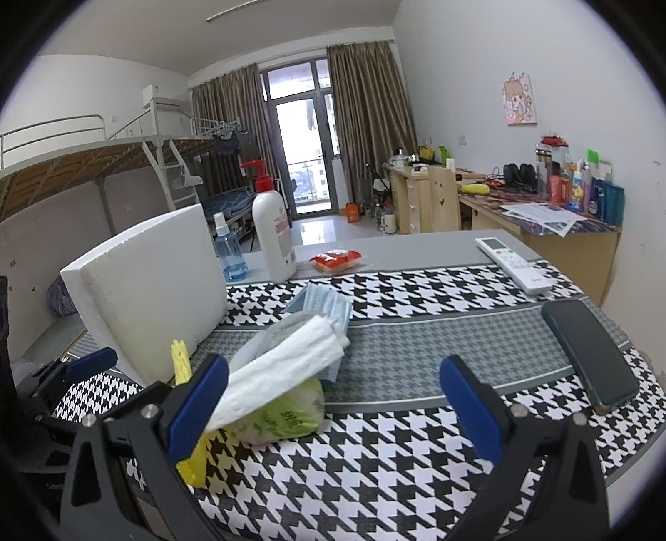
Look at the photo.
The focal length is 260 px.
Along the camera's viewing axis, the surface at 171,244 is 241 millimetres out.
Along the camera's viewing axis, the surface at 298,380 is 161 millimetres out.
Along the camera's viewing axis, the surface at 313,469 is 146 millimetres out.
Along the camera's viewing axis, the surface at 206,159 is 3459 millimetres out.
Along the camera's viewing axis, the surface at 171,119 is 2622 millimetres out.
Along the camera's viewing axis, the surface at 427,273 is 368 millimetres out.
